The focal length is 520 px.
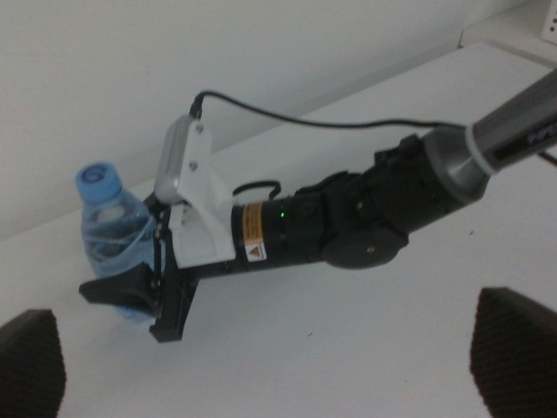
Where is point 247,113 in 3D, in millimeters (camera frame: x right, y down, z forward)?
(-45, -141, 771)

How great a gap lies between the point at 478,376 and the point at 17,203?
0.625 meters

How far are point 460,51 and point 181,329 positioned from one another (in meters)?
0.704

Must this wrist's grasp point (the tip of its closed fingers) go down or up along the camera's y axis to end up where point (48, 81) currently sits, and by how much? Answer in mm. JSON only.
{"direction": "up", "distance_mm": 169}

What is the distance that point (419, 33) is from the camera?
2.950 feet

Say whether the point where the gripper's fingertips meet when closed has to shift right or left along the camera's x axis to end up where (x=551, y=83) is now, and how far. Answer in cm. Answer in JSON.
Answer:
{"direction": "right", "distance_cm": 15.8}

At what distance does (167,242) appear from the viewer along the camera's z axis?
41.5cm

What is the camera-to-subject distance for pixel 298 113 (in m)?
0.834

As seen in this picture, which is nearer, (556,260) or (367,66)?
(556,260)

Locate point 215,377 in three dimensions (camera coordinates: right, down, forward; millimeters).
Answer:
(-57, 151, 467)

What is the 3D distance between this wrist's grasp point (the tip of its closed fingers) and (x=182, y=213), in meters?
0.289

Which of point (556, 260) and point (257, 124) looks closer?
point (556, 260)

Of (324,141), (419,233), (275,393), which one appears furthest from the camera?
(324,141)

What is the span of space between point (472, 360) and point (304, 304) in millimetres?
408

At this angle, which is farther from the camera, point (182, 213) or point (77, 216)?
point (77, 216)

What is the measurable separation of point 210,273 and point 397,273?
0.728 ft

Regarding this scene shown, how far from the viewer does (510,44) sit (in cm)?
95.6

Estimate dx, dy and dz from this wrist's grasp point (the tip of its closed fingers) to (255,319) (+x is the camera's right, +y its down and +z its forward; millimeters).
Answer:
(-20, 80, 395)

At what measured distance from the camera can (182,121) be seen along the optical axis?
0.406 meters

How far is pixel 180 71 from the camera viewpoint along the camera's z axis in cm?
66.3

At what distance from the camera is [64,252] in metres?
0.575

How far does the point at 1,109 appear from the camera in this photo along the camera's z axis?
55.4cm

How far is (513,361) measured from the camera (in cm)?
10.5

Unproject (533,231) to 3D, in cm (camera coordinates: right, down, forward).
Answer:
(28.4, 2.5, 60.6)

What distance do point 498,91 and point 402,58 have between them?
176 mm

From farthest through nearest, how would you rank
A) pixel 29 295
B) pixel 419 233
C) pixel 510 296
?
pixel 419 233, pixel 29 295, pixel 510 296

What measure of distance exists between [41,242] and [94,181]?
0.222m
